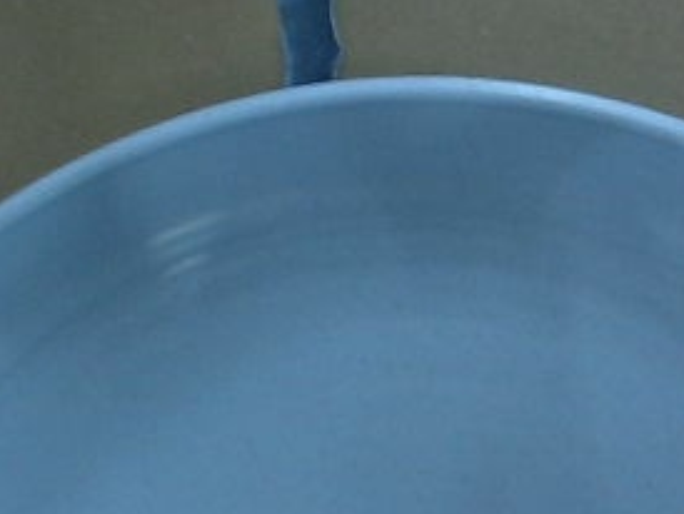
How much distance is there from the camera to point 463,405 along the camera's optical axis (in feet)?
0.557

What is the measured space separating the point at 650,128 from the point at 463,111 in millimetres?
25

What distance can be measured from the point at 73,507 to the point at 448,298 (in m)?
0.062

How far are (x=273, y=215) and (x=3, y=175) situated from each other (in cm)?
4.8

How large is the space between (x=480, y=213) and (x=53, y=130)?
2.75 inches

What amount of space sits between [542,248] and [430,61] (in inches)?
1.46

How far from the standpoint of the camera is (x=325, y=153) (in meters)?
0.159

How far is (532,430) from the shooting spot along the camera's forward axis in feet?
0.554

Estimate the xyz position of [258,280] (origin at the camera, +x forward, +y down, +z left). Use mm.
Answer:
(169, 3, 12)

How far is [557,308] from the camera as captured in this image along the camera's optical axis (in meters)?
0.168

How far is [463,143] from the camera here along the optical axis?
0.158m

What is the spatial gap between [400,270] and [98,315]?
4.4 cm

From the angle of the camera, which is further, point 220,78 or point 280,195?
point 220,78

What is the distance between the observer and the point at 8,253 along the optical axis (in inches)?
6.19

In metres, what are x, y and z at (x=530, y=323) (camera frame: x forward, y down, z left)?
(0.169, 0.009, -0.027)

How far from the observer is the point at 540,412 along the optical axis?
0.169 metres

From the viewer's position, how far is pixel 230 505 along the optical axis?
0.557 ft

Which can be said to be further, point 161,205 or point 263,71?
point 263,71

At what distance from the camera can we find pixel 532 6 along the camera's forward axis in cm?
18.3

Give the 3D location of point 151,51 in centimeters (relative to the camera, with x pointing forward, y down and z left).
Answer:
(18.4, -3.3, 3.1)
